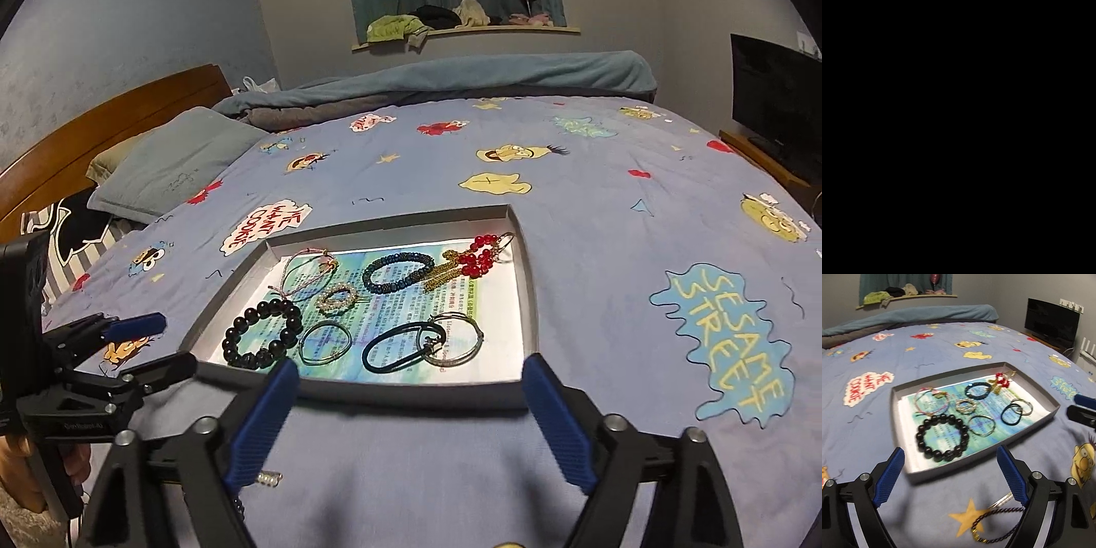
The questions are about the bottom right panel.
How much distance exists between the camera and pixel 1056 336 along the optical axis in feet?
3.414

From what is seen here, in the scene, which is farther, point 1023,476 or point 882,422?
point 882,422

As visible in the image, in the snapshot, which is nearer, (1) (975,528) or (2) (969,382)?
(1) (975,528)

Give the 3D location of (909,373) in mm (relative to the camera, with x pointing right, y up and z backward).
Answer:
(-134, 104, -347)

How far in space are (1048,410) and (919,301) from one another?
2.266 m

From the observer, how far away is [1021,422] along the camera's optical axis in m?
0.233

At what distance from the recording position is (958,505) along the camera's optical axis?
0.452ft

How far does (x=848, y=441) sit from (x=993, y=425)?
0.858 ft

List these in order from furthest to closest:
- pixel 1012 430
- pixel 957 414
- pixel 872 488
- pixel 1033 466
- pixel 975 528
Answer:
1. pixel 957 414
2. pixel 1012 430
3. pixel 1033 466
4. pixel 975 528
5. pixel 872 488

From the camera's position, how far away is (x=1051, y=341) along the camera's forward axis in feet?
3.712

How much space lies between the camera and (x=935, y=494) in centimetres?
14.5

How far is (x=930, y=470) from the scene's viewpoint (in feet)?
0.459

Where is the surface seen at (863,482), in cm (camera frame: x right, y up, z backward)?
(-5.7, -4.3, -6.0)

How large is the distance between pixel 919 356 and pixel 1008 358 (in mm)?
314

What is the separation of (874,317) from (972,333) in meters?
0.779

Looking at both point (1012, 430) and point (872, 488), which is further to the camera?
point (1012, 430)

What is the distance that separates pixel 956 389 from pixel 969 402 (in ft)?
0.159

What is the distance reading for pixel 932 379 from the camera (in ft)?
0.928

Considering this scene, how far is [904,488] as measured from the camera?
14.7 centimetres

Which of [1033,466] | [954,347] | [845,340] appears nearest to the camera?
[1033,466]

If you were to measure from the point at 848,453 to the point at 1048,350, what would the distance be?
966 mm

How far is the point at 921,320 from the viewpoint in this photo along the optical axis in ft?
2.898

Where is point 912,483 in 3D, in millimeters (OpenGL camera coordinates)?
(-60, -94, -153)
